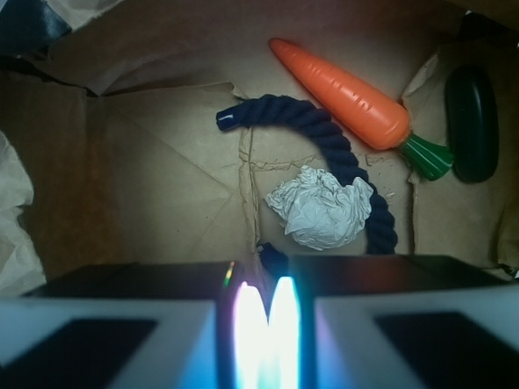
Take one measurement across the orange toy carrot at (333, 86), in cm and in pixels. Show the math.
Actual span ≈ 13.3 cm
Opposite edges: (271, 39), (446, 171)
Apparent span = √((446 - 271)² + (171 - 39)²) = 219 px
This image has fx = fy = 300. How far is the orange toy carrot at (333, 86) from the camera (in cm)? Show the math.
Distance = focal length × actual span / apparent span = 300 × 13.3 / 219 = 18.2 cm
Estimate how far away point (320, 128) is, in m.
0.181
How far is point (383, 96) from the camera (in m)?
0.172
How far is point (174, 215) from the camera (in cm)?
20.2
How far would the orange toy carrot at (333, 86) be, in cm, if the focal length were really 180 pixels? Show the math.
Distance = focal length × actual span / apparent span = 180 × 13.3 / 219 = 10.9 cm
